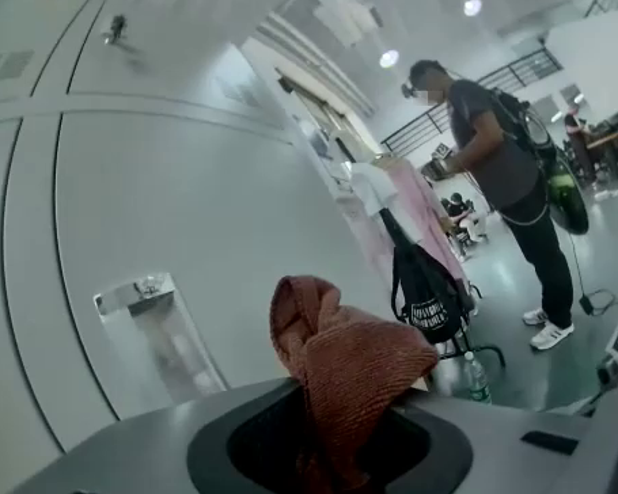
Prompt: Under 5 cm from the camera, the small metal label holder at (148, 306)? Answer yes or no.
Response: No

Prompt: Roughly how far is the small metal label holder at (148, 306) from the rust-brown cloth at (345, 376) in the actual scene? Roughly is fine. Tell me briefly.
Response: Straight line: 10 cm.

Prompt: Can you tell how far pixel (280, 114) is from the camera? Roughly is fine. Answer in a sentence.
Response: The camera is 32 cm from pixel (280, 114).

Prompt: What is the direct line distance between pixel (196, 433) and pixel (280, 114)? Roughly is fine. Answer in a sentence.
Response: That's roughly 39 cm.

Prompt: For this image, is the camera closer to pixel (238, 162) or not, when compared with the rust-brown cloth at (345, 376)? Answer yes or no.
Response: No

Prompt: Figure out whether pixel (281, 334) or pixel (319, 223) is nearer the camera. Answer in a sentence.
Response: That's pixel (281, 334).

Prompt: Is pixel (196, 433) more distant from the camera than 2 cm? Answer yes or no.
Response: Yes

